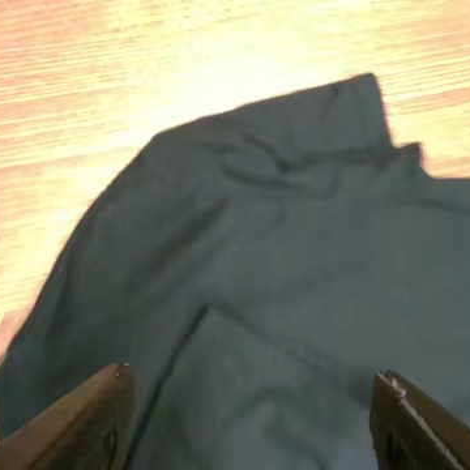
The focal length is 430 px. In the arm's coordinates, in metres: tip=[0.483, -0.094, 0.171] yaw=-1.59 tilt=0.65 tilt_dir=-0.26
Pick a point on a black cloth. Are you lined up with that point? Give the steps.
Black cloth: pixel (278, 266)
Spot straight below the gripper: (202, 336)
Offset right in the image ≈ 0.049 m
Offset up in the image ≈ 0.046 m
Image right, in the arm's axes = (cos(yaw), sin(yaw)) = (cos(-1.59), sin(-1.59)) = (-0.019, -1.000)
Image up, in the arm's axes = (-sin(yaw), cos(yaw)) = (1.000, -0.019)
Move = offset right × image right + offset up × image up = 0.049 × (-0.019, -1.000) + 0.046 × (1.000, -0.019) = (0.045, -0.050) m
Goal = tip + move = (0.483, -0.094) + (0.045, -0.050) = (0.528, -0.144) m
Distance to move = √(0.045² + (-0.050)²) = 0.067 m
Lined up (within 0.02 m)? 0.067 ≥ 0.02, so no
